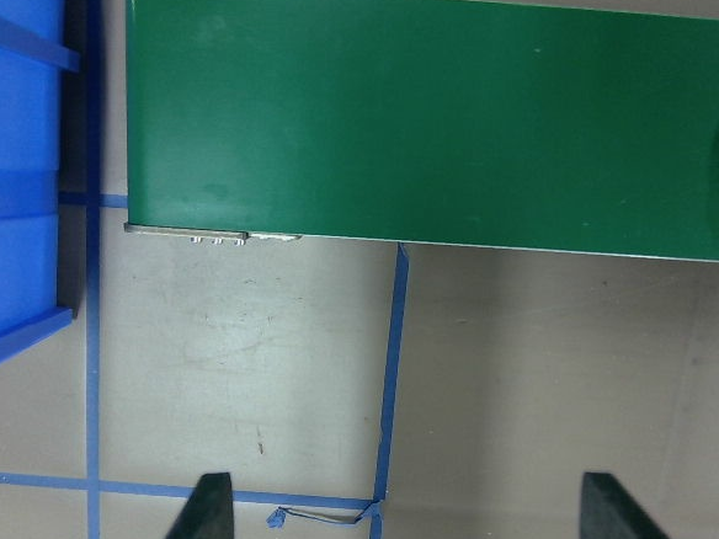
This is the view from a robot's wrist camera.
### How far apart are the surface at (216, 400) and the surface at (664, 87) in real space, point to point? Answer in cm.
40.7

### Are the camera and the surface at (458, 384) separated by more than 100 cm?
No.

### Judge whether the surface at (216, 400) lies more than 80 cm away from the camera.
No.

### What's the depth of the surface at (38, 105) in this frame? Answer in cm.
40.2

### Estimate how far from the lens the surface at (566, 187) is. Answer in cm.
38.0

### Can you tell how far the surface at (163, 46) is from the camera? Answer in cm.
36.5

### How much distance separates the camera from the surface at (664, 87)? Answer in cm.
37.1

